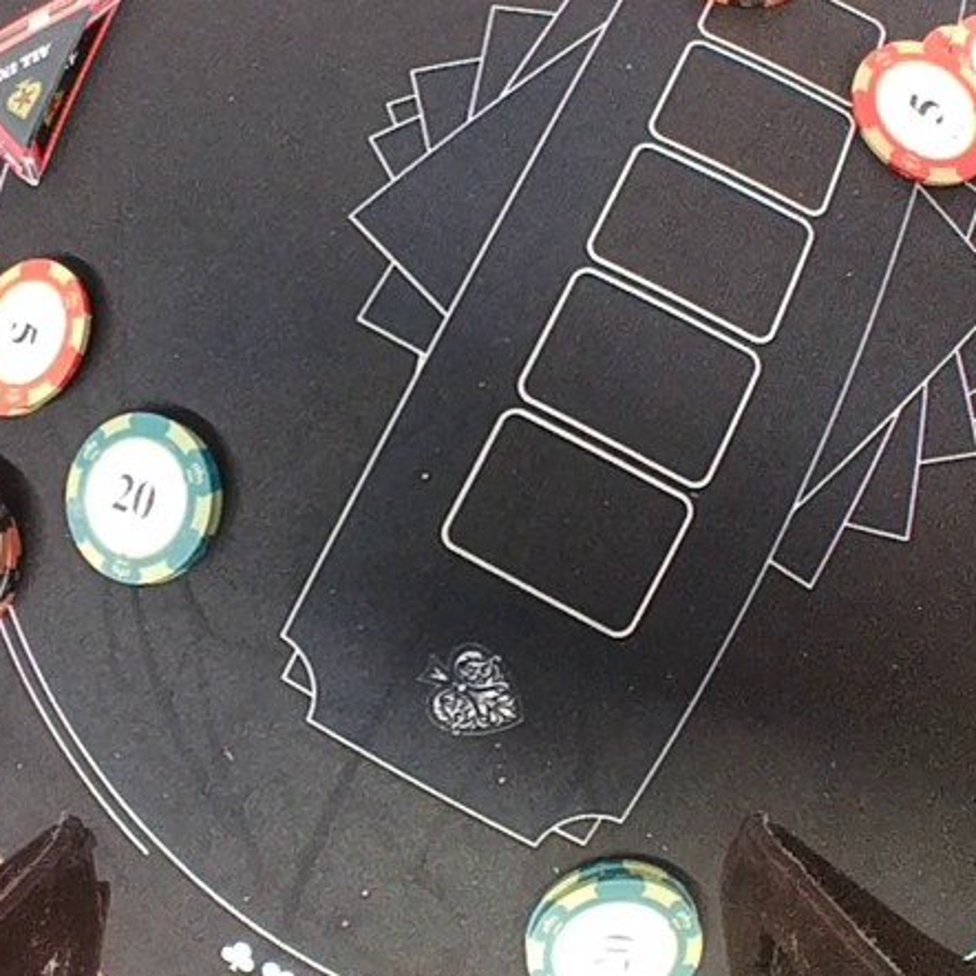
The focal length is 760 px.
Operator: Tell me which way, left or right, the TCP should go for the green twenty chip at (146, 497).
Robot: left
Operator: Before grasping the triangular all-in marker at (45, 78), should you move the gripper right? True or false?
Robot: false
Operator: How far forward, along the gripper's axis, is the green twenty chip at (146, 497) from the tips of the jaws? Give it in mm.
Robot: roughly 87 mm
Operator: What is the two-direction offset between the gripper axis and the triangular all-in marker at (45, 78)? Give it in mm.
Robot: 107 mm to the left and 119 mm up
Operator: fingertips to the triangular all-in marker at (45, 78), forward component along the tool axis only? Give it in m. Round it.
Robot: roughly 0.15 m
